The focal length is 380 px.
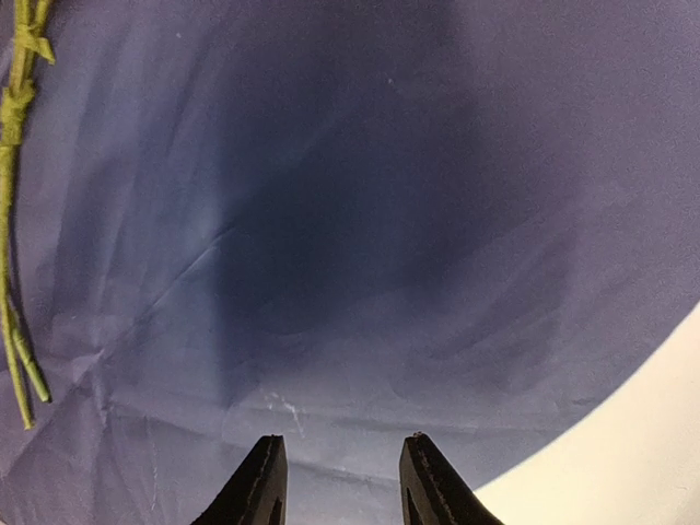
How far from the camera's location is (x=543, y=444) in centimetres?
12.3

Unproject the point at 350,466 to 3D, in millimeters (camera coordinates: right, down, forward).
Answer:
(3, 78, 130)

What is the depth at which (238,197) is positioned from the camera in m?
0.11

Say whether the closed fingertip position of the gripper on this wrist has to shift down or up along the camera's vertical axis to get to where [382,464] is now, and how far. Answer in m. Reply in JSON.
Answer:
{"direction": "down", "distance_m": 0.025}

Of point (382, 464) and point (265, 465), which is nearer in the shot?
point (265, 465)

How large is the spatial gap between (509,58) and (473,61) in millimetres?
12

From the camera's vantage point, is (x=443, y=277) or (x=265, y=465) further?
(x=443, y=277)

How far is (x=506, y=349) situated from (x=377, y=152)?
0.249 ft

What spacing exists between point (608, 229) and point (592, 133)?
0.03 metres

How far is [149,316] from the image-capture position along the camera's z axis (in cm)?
12.3

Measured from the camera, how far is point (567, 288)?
109mm

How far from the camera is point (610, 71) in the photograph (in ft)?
0.30

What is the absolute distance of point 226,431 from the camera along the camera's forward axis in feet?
0.43

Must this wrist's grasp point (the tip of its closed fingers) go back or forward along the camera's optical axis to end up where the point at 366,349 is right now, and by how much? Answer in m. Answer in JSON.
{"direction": "forward", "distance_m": 0.025}

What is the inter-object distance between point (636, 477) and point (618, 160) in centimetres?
15.3

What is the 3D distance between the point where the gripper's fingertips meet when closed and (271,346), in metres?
0.04

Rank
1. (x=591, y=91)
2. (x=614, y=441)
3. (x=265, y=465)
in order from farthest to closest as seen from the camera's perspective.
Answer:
(x=614, y=441) → (x=591, y=91) → (x=265, y=465)

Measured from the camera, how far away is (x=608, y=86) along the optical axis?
0.305ft

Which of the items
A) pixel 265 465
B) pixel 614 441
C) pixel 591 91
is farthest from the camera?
pixel 614 441

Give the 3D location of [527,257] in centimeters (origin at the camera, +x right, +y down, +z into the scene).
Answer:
(5.8, -0.2, 10.8)

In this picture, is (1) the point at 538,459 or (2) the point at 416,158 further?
(1) the point at 538,459

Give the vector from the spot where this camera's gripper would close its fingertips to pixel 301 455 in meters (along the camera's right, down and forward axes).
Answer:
(-0.018, 0.022, 0.037)

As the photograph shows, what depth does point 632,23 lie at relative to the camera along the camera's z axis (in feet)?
0.28

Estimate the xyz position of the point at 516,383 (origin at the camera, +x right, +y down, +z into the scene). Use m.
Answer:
(0.061, 0.042, 0.118)

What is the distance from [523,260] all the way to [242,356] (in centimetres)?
9.7

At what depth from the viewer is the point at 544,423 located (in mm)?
121
